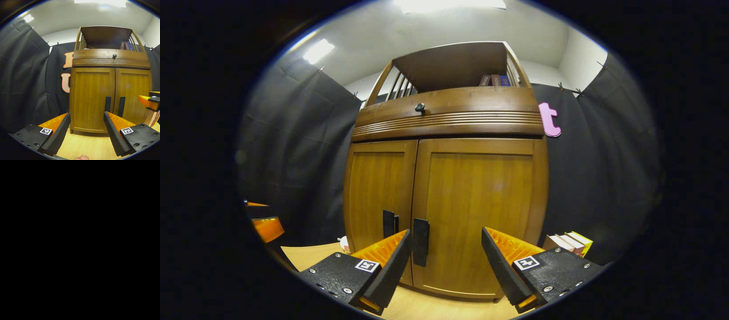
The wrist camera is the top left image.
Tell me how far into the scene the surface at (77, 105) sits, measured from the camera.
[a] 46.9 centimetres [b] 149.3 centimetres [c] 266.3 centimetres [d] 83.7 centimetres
[a] 46.9 centimetres
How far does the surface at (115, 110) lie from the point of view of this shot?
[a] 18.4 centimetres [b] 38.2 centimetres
[b] 38.2 centimetres
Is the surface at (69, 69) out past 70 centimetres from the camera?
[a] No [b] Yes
[b] Yes
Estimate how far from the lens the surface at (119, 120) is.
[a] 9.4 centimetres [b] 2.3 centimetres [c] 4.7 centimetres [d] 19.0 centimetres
[a] 9.4 centimetres
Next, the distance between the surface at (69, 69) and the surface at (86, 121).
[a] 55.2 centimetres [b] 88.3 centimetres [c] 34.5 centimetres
[b] 88.3 centimetres
